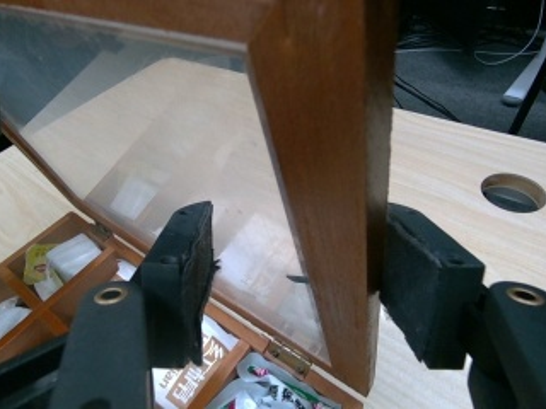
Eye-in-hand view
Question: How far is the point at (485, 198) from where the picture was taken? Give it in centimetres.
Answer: 33.5 centimetres.

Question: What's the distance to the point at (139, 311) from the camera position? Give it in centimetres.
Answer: 6.0 centimetres.

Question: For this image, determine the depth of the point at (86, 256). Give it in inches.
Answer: 10.8 inches.

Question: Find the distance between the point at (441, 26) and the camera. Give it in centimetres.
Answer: 163.7 centimetres.

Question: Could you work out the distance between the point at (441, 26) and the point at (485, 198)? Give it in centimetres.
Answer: 161.0 centimetres.

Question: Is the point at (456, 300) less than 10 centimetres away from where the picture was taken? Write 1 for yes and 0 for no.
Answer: 1

